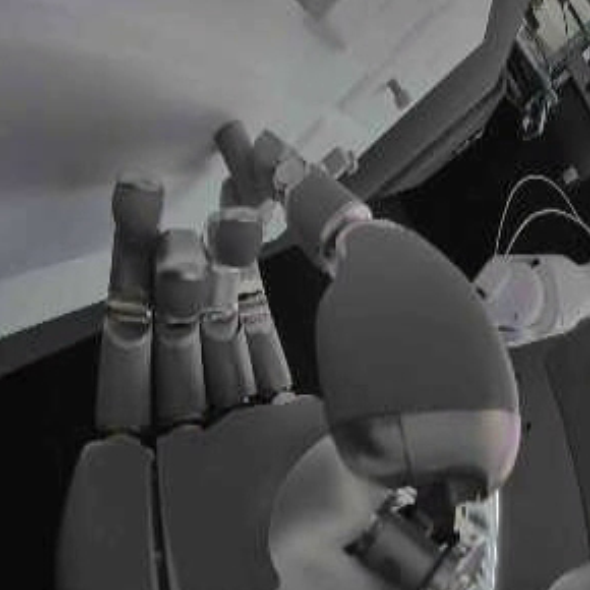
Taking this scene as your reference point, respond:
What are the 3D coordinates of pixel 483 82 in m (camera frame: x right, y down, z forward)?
(0.393, -0.334, 0.413)

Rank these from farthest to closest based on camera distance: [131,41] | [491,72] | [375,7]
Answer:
[491,72] → [375,7] → [131,41]

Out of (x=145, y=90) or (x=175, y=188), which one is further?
(x=175, y=188)

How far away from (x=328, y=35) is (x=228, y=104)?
0.192 ft

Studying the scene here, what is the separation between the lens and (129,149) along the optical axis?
3.63 inches

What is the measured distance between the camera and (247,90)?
11.3 centimetres

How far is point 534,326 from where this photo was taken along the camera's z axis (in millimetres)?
280

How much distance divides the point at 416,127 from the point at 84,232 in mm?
468

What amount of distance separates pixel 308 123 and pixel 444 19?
0.412 ft

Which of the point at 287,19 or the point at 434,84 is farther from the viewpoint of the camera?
the point at 434,84

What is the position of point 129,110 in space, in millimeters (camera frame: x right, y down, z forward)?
(-59, -50, 77)

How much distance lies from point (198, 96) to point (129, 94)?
31 millimetres

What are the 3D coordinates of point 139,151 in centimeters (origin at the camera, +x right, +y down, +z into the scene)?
(-6.6, -4.6, 9.7)

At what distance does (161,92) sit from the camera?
0.081 m

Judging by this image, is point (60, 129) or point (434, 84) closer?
point (60, 129)

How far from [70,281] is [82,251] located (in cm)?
5.1

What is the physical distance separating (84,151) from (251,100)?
0.264 feet

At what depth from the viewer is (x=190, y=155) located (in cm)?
12.4

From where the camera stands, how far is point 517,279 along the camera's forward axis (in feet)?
0.920

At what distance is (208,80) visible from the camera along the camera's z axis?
0.092m

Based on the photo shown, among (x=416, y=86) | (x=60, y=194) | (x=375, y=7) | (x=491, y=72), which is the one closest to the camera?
(x=60, y=194)

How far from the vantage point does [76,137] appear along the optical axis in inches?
2.70

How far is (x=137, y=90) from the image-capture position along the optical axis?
73mm
